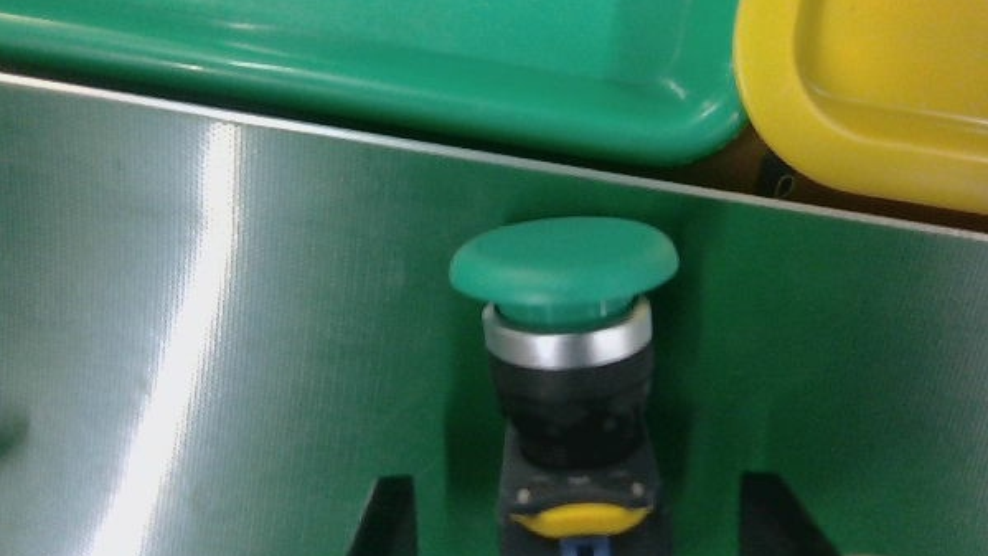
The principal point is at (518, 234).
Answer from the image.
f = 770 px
**what's the x/y/z offset of the green button from the fingertips in inches? camera axes: x right, y down, z forward**
(-0.2, -2.0, -1.0)

